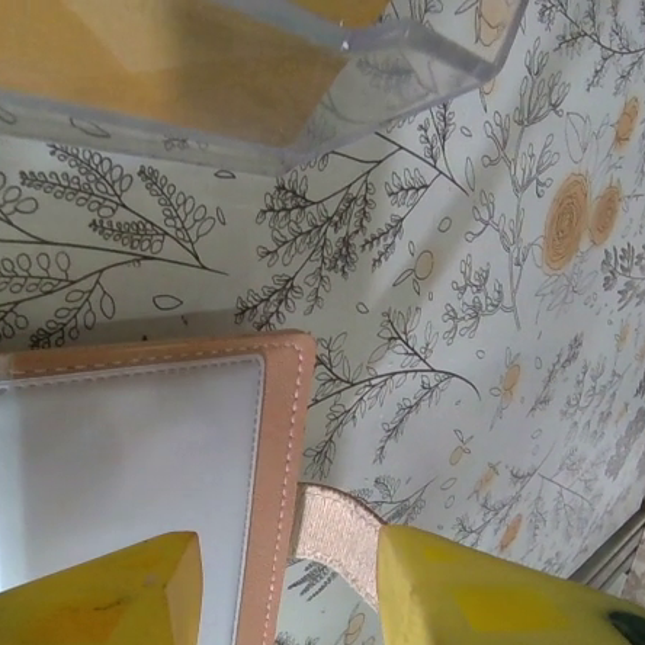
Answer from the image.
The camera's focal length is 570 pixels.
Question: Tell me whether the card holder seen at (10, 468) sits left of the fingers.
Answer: yes

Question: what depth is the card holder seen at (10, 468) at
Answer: 87 mm

